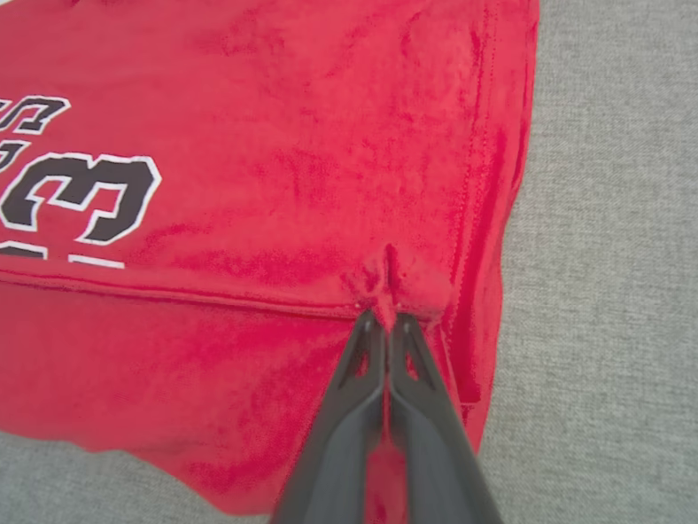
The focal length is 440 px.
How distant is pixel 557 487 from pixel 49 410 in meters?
0.17

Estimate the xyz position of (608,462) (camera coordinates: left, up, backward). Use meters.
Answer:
(-0.071, -0.055, -0.113)

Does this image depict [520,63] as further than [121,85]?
No

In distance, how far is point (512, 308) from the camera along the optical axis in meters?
0.13

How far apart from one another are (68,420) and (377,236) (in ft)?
0.41

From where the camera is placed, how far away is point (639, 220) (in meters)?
0.14

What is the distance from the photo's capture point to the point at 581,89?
6.27 inches

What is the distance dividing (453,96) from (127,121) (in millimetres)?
140

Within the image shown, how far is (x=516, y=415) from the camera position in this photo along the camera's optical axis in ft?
0.40

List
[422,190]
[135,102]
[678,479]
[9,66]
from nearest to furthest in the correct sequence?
[678,479] → [422,190] → [135,102] → [9,66]

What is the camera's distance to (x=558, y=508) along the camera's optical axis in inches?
4.40

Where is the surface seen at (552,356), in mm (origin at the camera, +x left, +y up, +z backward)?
(-60, -28, -126)

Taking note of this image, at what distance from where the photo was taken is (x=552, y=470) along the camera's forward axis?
115 mm

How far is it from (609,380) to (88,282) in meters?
0.18

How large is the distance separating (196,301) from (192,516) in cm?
6.9

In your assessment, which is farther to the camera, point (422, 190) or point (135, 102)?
point (135, 102)

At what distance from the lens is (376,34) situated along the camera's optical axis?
0.18m

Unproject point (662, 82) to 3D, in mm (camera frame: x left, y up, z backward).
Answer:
(-114, 65, -153)

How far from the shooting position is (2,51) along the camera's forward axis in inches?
9.79

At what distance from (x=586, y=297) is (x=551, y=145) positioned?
0.06 metres

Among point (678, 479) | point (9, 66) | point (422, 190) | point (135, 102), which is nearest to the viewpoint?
point (678, 479)

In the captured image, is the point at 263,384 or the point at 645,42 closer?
the point at 263,384

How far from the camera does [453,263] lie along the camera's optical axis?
0.443 ft
